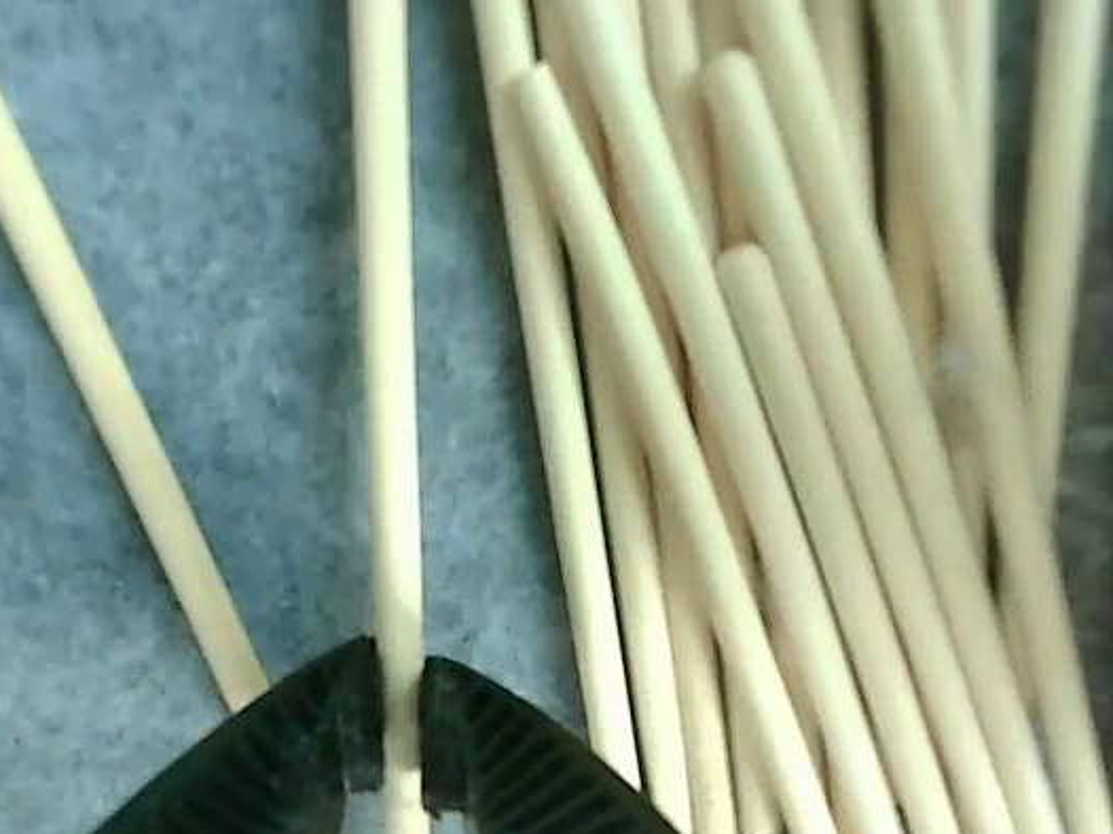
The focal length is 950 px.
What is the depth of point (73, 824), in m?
0.132
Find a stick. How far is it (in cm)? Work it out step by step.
Pixel: (908, 559)
Edge pixels: (869, 532), (954, 502)
Apparent size = sqrt((954 - 869)**2 + (532 - 502)**2) = 90 px
Physical size ~ 1.1 cm
Distance = focal length * physical size / apparent size = 950 * 1.1 / 90 = 11.6 cm
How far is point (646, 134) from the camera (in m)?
0.106
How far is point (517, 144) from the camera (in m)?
0.106
